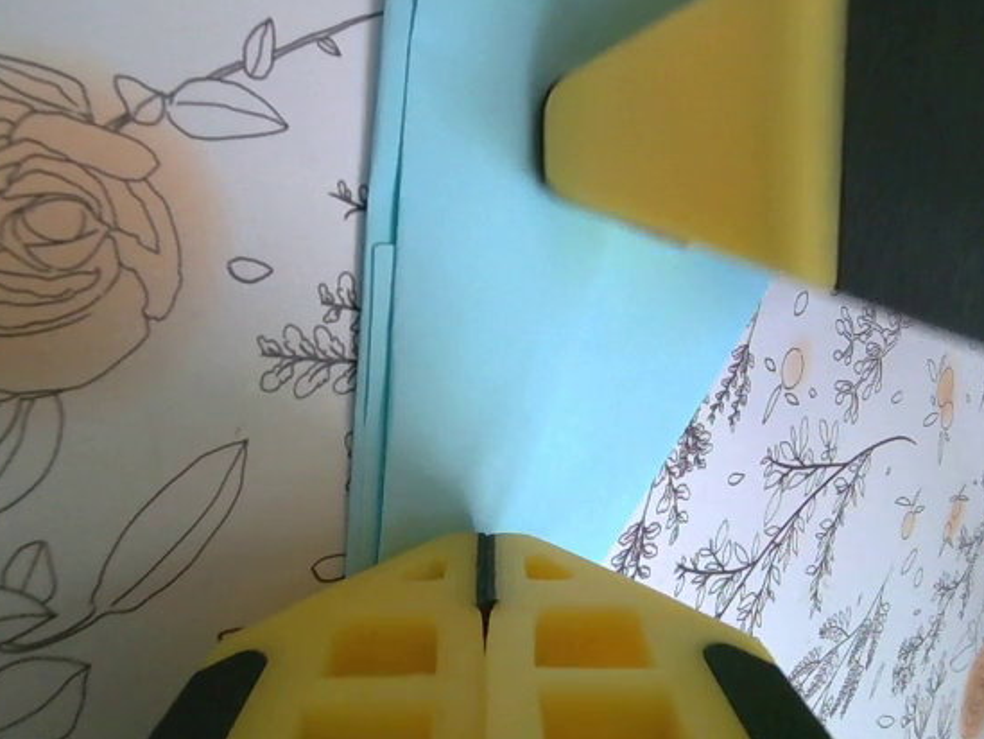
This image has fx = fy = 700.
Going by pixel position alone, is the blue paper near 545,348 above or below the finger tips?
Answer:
above
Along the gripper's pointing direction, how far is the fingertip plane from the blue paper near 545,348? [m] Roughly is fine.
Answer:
approximately 0.02 m
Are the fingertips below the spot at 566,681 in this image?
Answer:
no
